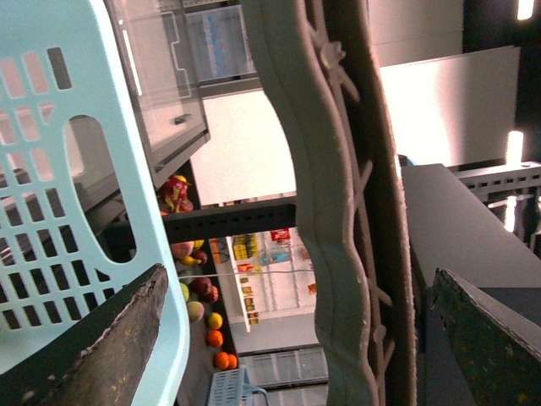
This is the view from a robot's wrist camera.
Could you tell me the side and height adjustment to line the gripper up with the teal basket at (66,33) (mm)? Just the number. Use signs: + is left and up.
(132, 59)

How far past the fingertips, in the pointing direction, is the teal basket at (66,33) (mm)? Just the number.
151

